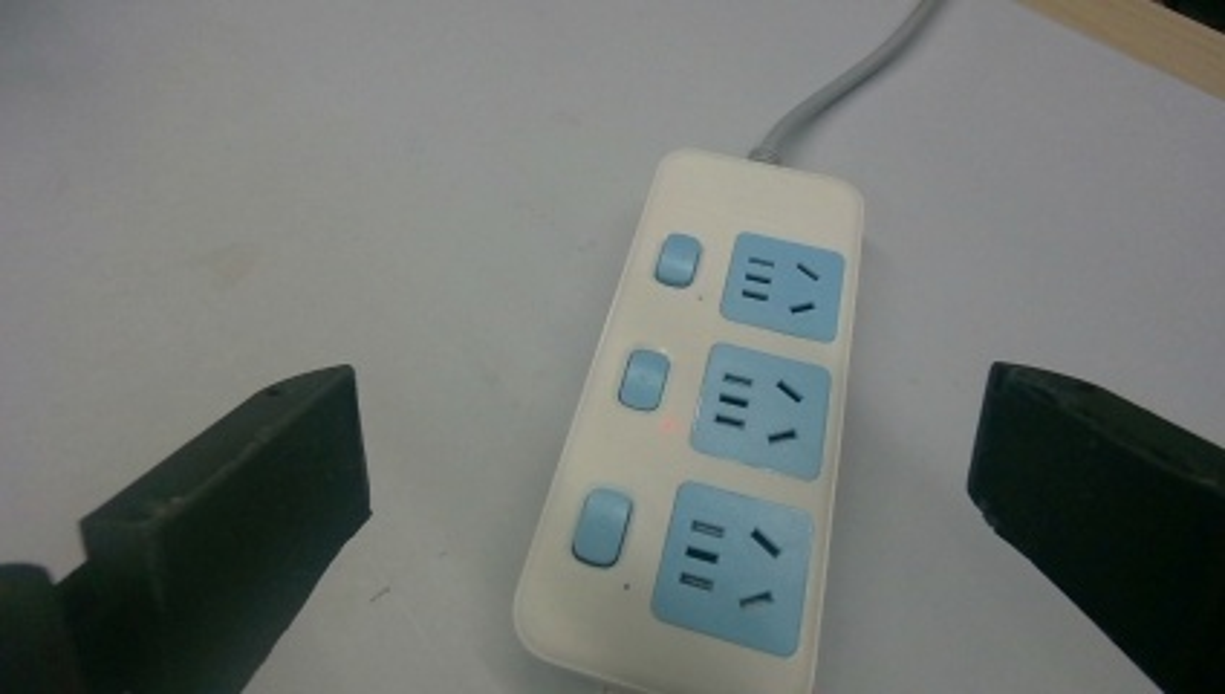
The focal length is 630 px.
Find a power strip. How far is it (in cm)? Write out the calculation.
Location: (709, 435)
Edge pixels: (580, 410), (838, 441)
Size in pixels = √((838 − 580)² + (441 − 410)²) = 260 px
True size ≈ 6.9 cm
Depth = focal length × true size / size in pixels = 630 × 6.9 / 260 = 16.7 cm
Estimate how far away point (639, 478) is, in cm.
16.0
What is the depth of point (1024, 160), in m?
0.257
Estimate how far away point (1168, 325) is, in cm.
21.8
